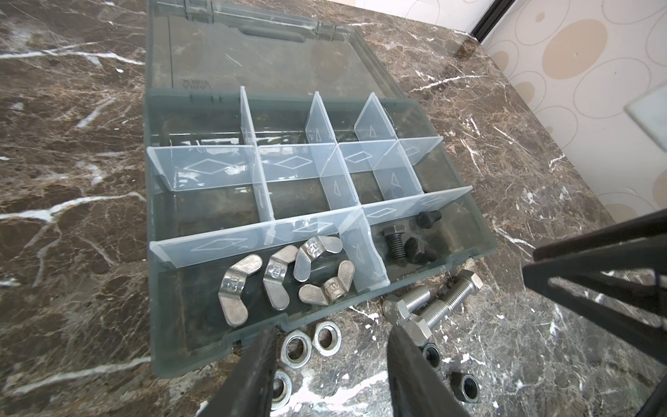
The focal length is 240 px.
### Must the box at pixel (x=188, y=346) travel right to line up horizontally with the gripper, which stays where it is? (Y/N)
Y

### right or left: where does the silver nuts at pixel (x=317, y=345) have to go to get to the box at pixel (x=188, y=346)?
left

